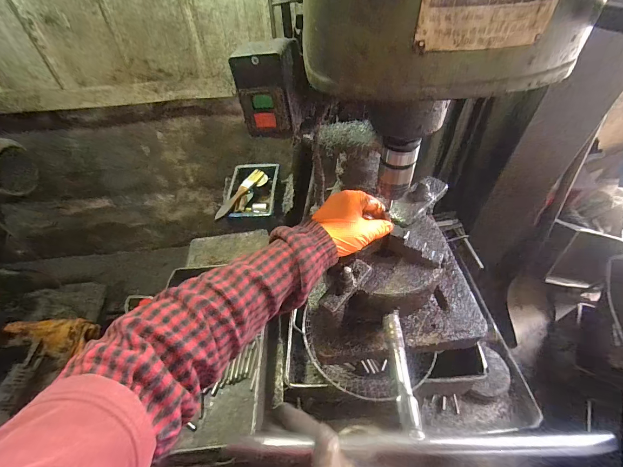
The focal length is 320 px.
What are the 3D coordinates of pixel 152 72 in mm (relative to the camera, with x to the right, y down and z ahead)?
(-550, -558, 1099)

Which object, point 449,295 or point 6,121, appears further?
point 6,121

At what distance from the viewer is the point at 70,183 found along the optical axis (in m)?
1.443

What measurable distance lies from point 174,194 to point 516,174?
143.0cm

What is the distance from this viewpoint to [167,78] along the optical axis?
3.685 ft

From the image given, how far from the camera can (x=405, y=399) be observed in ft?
1.285

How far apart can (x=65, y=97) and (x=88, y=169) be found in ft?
1.269

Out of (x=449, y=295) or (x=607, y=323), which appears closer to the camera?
(x=449, y=295)

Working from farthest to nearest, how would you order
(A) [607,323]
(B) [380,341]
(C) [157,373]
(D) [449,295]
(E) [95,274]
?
1. (E) [95,274]
2. (A) [607,323]
3. (D) [449,295]
4. (B) [380,341]
5. (C) [157,373]

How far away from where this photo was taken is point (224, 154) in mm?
1419

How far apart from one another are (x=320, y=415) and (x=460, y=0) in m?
0.866

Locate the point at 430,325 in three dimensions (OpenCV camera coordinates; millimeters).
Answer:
(185, 143, 495)

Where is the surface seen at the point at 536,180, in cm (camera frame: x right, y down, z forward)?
(76.1, -18.0, 107.1)

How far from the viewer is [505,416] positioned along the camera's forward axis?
2.885 ft

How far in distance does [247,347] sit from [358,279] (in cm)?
50.9

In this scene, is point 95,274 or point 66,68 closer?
point 66,68

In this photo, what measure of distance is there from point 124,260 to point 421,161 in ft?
5.681

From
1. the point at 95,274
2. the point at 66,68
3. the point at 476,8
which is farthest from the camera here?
the point at 95,274

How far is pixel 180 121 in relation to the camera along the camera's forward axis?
129.2 centimetres

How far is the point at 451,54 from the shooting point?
0.691 feet

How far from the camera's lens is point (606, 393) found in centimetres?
115.6

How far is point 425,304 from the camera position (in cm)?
51.8

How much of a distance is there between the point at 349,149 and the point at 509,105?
88.7cm
